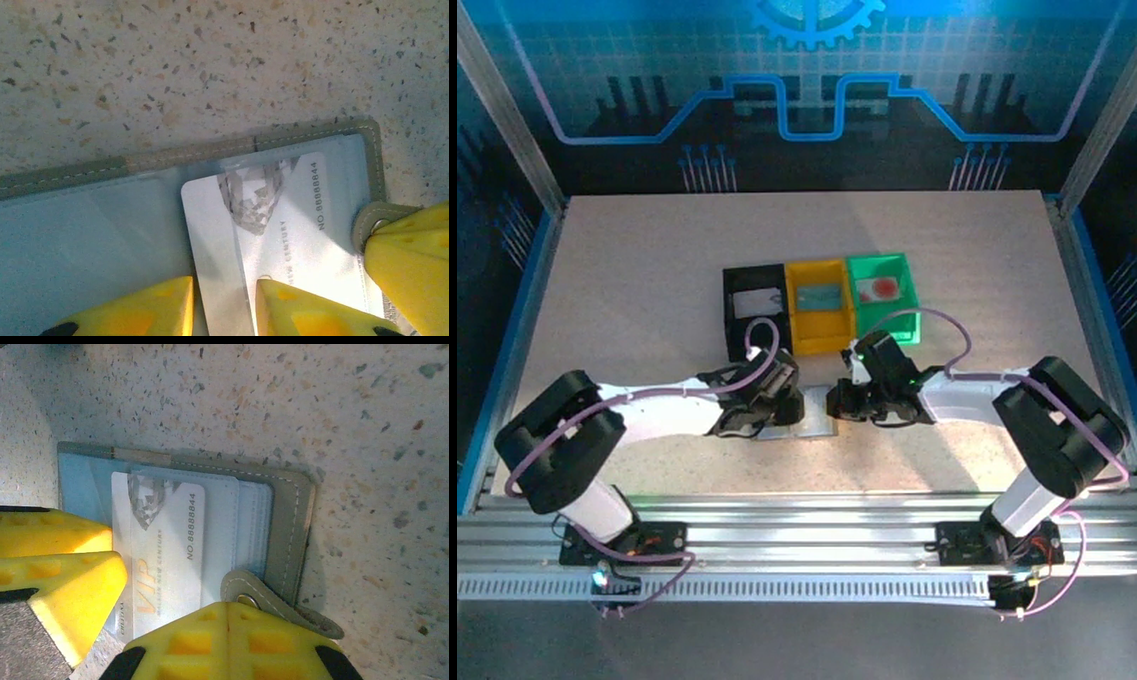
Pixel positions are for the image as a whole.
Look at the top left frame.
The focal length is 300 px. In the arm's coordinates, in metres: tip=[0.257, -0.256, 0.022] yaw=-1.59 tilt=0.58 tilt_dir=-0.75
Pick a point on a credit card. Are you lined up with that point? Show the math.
Credit card: at (282, 224)
Where the gripper would land: (211, 283)
Error right in the image: about 0.028 m
Error up in the image: about 0.019 m
Image right, in the arm's axes = (cos(yaw), sin(yaw)) = (cos(-1.59), sin(-1.59)) = (-0.019, -1.000)
Image up, in the arm's axes = (-sin(yaw), cos(yaw)) = (1.000, -0.019)
Move = error right * image right + error up * image up = 0.028 * (-0.019, -1.000) + 0.019 * (1.000, -0.019) = (0.018, -0.028) m
Target = tip + move = (0.257, -0.256) + (0.018, -0.028) = (0.275, -0.284) m
Length of the move = sqrt(0.018^2 + (-0.028)^2) = 0.033 m
Lined up (within 0.02 m)? 0.033 >= 0.02, so no
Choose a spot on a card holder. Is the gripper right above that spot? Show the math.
Card holder: at (74, 239)
Where the gripper would land: (211, 283)
Error right in the image: about -0.042 m
Error up in the image: about 0.018 m
Image right, in the arm's axes = (cos(yaw), sin(yaw)) = (cos(-1.59), sin(-1.59)) = (-0.019, -1.000)
Image up, in the arm's axes = (-sin(yaw), cos(yaw)) = (1.000, -0.019)
Move = error right * image right + error up * image up = -0.042 * (-0.019, -1.000) + 0.018 * (1.000, -0.019) = (0.019, 0.042) m
Target = tip + move = (0.257, -0.256) + (0.019, 0.042) = (0.276, -0.214) m
Length of the move = sqrt(0.019^2 + 0.042^2) = 0.046 m
Lined up (within 0.02 m)? 0.046 >= 0.02, so no
